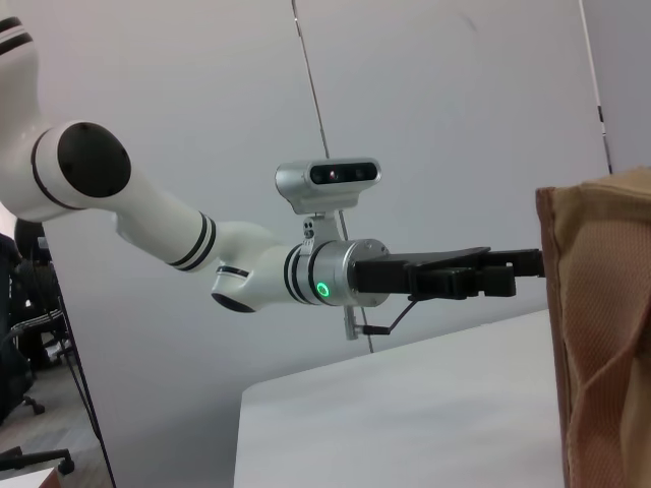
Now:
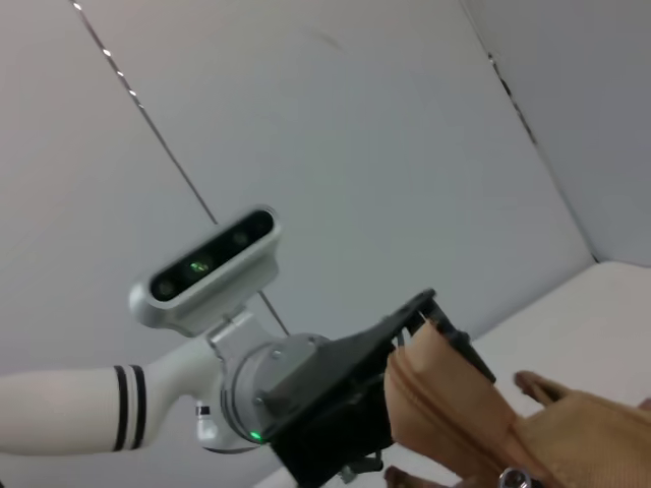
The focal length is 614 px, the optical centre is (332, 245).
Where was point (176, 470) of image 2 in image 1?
[219, 341]
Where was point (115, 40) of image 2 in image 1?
out of view
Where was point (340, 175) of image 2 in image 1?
[440, 139]
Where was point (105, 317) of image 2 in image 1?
[208, 188]
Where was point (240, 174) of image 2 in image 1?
[359, 109]
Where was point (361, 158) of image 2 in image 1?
[463, 131]
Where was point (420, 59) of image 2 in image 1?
[538, 66]
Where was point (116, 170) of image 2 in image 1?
[261, 69]
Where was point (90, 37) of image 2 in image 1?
out of view
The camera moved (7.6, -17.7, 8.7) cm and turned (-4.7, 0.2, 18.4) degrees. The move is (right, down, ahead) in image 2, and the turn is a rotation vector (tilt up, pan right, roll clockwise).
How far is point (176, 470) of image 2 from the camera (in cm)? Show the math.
Match in image 1: (219, 341)
Lens distortion: small
Corrected for the turn = (219, 341) rotated by (4.7, -0.2, -18.4) degrees = (246, 321)
Shift in y = 321 - 470 = -149 px
Pixels from centre = 321 - 245 = 76 px
Depth = (focal length * move down - pixels from centre * move ahead) / shift = (614 * (-17.7) - 76 * 8.7) / (-149) = (-10867.8 - 661.2) / (-149) = -11529 / (-149) = 77.4 cm
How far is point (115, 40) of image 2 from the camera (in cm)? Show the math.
Match in image 1: out of view, so can't triangulate
Estimated depth ~ 73.2 cm
